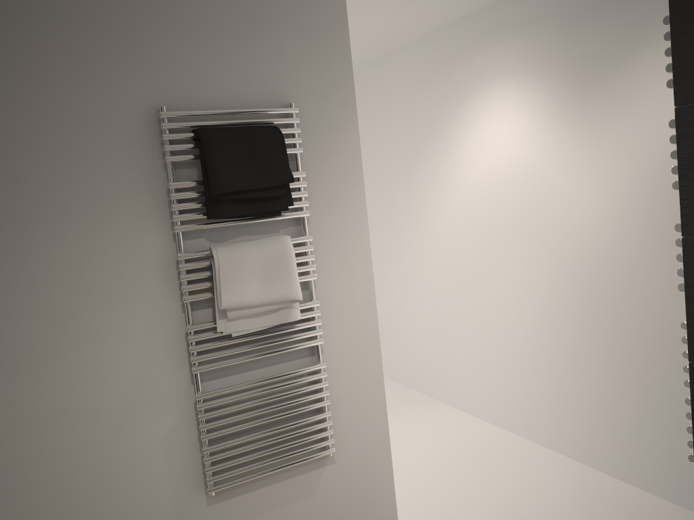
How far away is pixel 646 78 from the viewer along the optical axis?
261 cm

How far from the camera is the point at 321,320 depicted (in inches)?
86.7

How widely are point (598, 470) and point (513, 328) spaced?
87cm

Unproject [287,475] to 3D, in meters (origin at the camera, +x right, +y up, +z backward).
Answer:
(-0.22, -0.85, -2.16)

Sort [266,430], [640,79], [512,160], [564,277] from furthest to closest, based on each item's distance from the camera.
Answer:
[512,160], [564,277], [640,79], [266,430]

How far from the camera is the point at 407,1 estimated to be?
315 cm

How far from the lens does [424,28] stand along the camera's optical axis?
12.3 feet

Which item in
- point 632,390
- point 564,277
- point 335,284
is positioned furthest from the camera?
point 564,277

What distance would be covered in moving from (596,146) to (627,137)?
0.18 metres

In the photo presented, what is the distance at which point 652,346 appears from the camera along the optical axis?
2749mm

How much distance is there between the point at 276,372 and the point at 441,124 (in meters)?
2.32

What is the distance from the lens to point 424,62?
397 cm

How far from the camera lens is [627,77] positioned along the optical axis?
2685 mm

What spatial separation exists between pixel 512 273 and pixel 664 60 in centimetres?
141

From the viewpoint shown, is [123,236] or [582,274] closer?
[123,236]

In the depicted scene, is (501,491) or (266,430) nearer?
(266,430)

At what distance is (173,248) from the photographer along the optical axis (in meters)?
1.95

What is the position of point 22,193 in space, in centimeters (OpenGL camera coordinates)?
(-94, 14, -174)

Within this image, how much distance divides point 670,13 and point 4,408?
198cm

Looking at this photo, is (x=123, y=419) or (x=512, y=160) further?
(x=512, y=160)

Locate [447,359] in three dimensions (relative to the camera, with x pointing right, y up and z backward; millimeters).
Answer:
(700, -828, -4178)

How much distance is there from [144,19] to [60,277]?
837 millimetres

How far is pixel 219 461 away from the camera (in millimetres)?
2036
